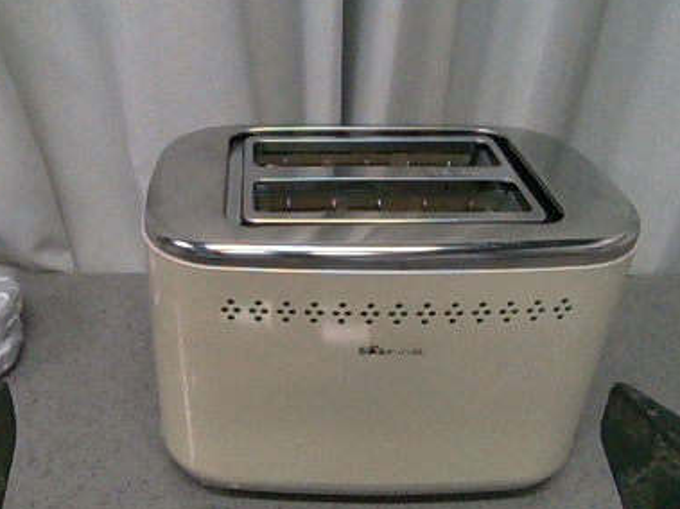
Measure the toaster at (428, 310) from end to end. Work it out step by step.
Physical size ~ 23.1 cm
Opposite edges: (150, 308), (611, 312)
Apparent size = sqrt((611 - 150)**2 + (312 - 308)**2) = 461 px
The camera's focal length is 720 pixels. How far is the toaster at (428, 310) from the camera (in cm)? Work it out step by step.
Distance from the camera = focal length * physical size / apparent size = 720 * 23.1 / 461 = 36.1 cm
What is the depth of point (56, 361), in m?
0.54
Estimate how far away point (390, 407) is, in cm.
37.4
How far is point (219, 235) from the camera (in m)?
0.34
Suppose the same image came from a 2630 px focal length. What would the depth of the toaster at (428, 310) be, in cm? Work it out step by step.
Distance from the camera = focal length * physical size / apparent size = 2630 * 23.1 / 461 = 131.8 cm
